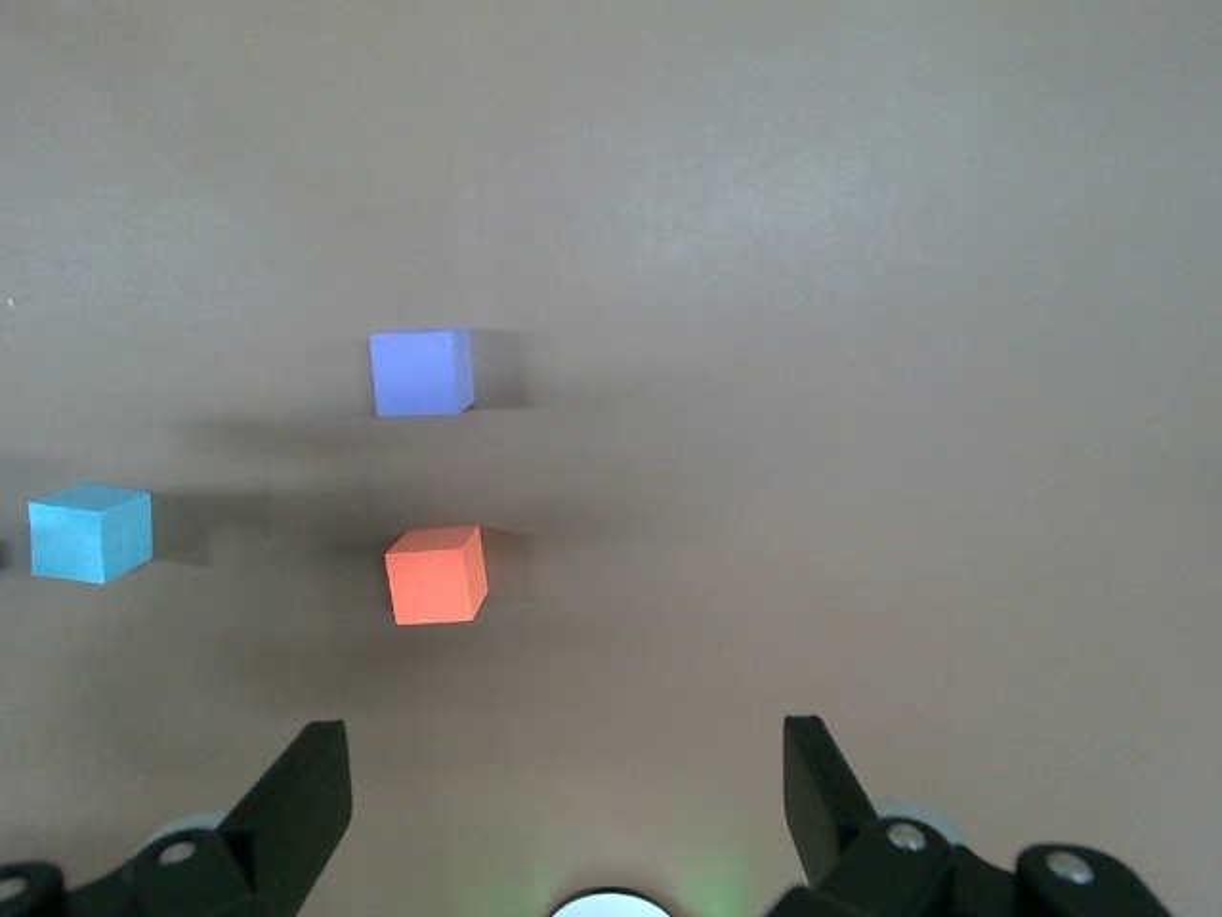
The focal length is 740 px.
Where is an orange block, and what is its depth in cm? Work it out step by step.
Position in the image: (434, 564)
Opposite edges: (389, 580), (486, 572)
Apparent span = sqrt((486 - 389)**2 + (580 - 572)**2) = 97 px
True span ~ 7.8 cm
Distance from the camera = focal length * true span / apparent span = 740 * 7.8 / 97 = 59.5 cm
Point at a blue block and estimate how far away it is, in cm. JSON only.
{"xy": [90, 530], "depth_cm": 57.1}
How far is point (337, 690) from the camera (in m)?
0.671
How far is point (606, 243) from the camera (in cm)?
56.9
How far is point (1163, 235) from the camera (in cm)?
55.1
